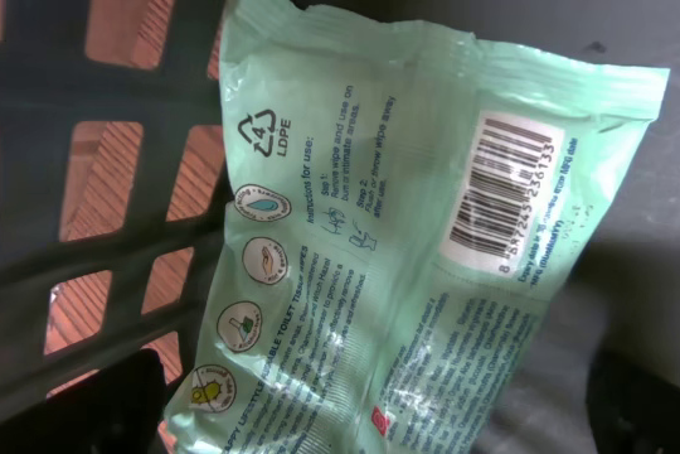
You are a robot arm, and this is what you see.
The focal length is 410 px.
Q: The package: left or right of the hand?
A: right
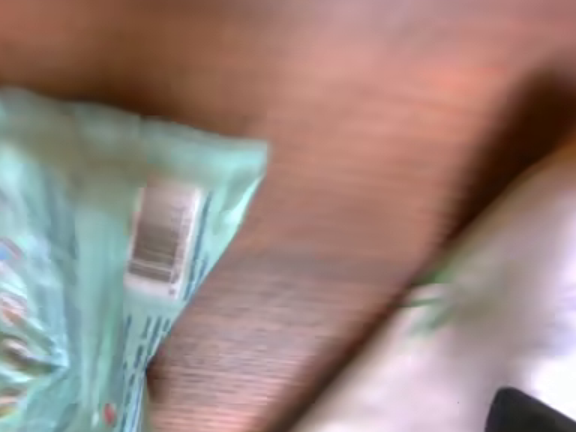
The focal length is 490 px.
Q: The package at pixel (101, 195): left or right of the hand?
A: left
